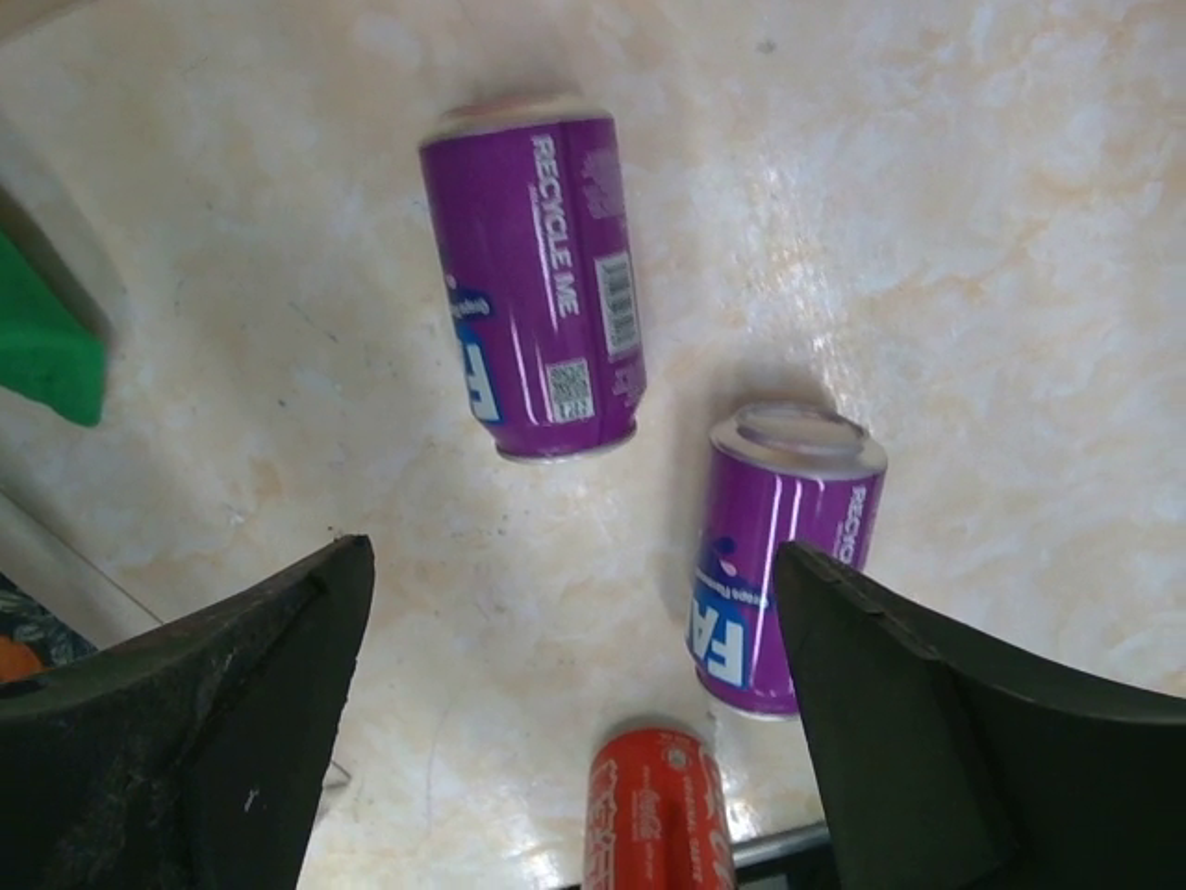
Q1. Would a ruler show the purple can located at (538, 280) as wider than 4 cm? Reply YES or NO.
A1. YES.

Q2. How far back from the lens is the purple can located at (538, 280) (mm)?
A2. That's 223 mm.

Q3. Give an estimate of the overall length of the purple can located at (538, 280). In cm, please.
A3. Around 11.3 cm long.

